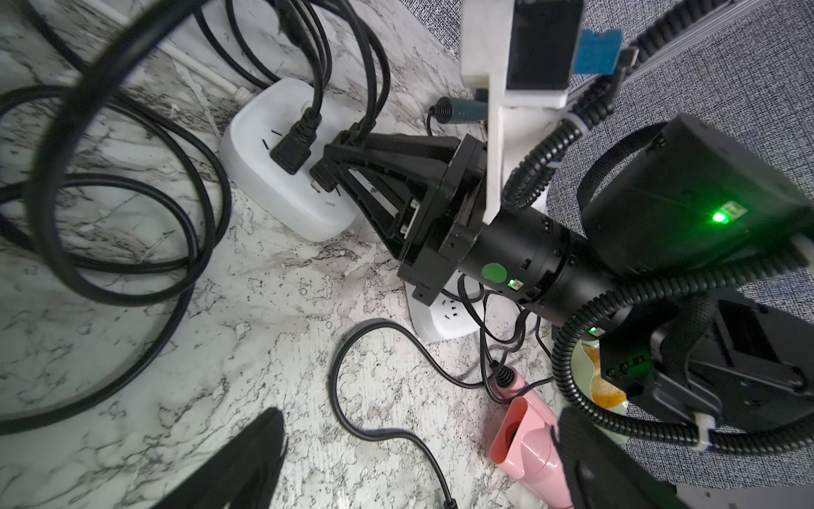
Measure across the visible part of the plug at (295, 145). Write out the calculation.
Physical size ≈ 3.9 cm
Opposite edges: (279, 165), (320, 117)
Apparent size = √((320 − 279)² + (165 − 117)²) = 63 px
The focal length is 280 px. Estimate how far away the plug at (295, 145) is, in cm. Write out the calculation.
Depth = focal length × physical size ÷ apparent size = 280 × 3.9 ÷ 63 = 17.3 cm
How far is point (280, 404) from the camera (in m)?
0.18
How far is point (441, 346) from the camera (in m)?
0.30
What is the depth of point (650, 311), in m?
0.16
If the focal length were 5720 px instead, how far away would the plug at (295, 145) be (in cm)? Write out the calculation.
Depth = focal length × physical size ÷ apparent size = 5720 × 3.9 ÷ 63 = 354.1 cm
